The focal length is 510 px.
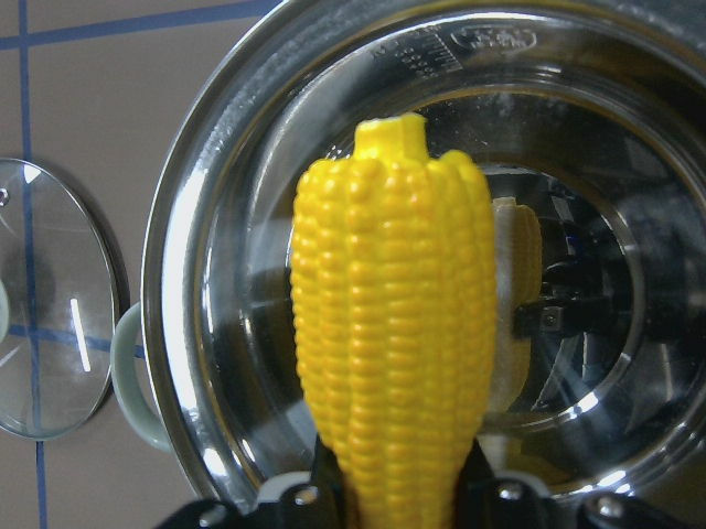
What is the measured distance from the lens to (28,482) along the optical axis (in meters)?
0.458

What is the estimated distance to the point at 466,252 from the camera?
111mm

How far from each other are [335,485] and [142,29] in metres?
0.351

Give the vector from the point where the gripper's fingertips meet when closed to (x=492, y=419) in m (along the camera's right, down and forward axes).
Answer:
(0.053, 0.014, 0.081)

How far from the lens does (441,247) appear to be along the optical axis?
0.108m

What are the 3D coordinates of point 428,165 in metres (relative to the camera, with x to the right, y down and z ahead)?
(0.016, -0.021, 0.109)

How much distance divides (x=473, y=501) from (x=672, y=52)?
13.1 centimetres

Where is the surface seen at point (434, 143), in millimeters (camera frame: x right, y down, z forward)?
(35, -54, 226)

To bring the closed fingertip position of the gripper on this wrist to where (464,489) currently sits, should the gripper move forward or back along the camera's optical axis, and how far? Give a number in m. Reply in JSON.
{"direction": "back", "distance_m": 0.041}

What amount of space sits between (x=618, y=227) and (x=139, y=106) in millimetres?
319

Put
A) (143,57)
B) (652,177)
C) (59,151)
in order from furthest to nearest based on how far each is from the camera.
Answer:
(59,151) > (143,57) > (652,177)

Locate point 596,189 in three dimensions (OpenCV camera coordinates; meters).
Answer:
(0.105, -0.034, 0.222)

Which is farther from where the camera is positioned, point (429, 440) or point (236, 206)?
point (236, 206)

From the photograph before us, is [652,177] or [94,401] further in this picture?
[94,401]

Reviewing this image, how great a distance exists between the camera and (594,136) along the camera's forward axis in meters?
0.207

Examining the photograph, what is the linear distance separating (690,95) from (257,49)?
141mm

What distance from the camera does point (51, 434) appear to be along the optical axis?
43.7 centimetres

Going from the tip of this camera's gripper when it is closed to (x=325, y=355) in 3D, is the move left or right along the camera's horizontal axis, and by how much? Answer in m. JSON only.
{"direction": "left", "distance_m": 0.019}

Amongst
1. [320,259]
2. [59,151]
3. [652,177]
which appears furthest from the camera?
[59,151]

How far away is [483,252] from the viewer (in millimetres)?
115

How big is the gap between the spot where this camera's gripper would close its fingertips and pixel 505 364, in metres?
0.094

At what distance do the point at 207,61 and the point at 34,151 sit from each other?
18.1 cm

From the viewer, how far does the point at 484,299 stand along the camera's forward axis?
0.117 m

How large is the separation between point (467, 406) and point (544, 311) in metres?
0.128

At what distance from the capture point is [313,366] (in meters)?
0.125

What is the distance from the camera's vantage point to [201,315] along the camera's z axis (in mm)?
210
